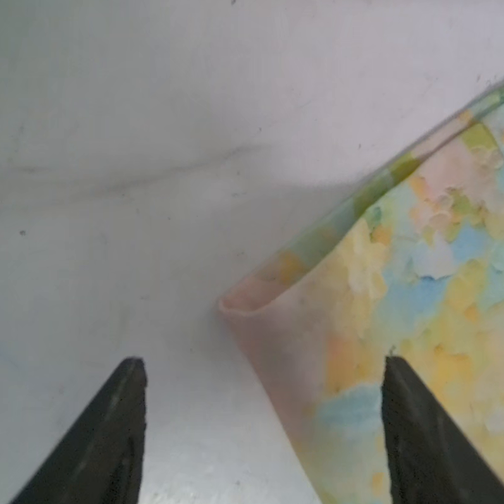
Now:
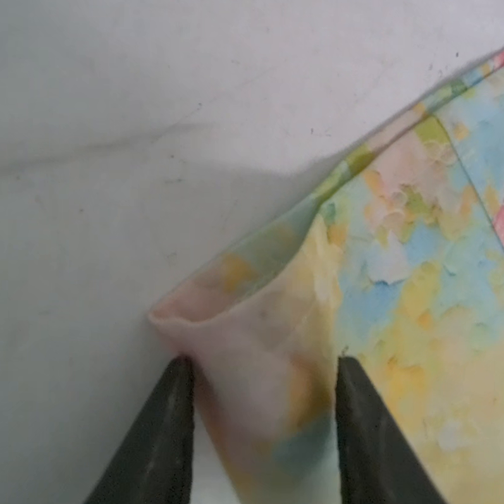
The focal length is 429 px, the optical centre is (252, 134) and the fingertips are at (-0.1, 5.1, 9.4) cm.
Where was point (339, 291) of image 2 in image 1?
[383, 284]
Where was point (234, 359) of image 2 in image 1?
[281, 338]
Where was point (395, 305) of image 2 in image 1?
[441, 298]
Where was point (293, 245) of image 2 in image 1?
[332, 243]
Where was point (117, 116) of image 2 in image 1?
[194, 143]
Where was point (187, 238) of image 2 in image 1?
[251, 240]
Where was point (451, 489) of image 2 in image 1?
[500, 468]
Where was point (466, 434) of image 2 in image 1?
out of view
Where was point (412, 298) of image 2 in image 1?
[458, 292]
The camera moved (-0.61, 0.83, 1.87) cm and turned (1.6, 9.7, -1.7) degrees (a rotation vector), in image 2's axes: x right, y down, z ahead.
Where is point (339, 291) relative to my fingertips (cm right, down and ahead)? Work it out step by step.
In image 1: (383, 284)
Lens distortion: small
Corrected for the turn = (383, 284) rotated by (-1.6, -9.7, 1.7) degrees = (303, 295)
Shift in x = 303 - 339 = -36 px
Pixels from centre = 303 - 252 = 51 px
Depth = (focal length · move right - pixels from centre · move ahead) / shift = (429 · (-0.61) - 51 · 1.87) / (-36) = (-261.69 - 95.37) / (-36) = -357.06 / (-36) = 9.9 cm
Right of the camera ≈ 2.0 cm
Down from the camera ≈ 3.4 cm
From the fingertips = (right, down, depth) - fingertips = (2.0, 3.4, 9.9) - (-0.1, 5.1, 9.4) = (2.1, -1.7, 0.5) cm
Between the fingers? maybe
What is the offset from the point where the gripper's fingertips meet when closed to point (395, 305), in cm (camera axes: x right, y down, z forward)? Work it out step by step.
In image 1: (441, 298)
Lens distortion: small
Corrected for the turn = (441, 298) rotated by (-1.6, -9.7, 1.7) degrees = (356, 306)
Shift in x = 356 - 395 = -39 px
Pixels from centre = 356 - 252 = 104 px
Depth = (focal length · move right - pixels from centre · move ahead) / shift = (429 · (-0.61) - 104 · 1.87) / (-39) = (-261.69 - 194.48) / (-39) = -456.17 / (-39) = 11.7 cm
Right of the camera ≈ 3.9 cm
Down from the camera ≈ 4.4 cm
From the fingertips = (right, down, depth) - fingertips = (3.9, 4.4, 11.7) - (-0.1, 5.1, 9.4) = (4.0, -0.7, 2.3) cm
Between the fingers? no
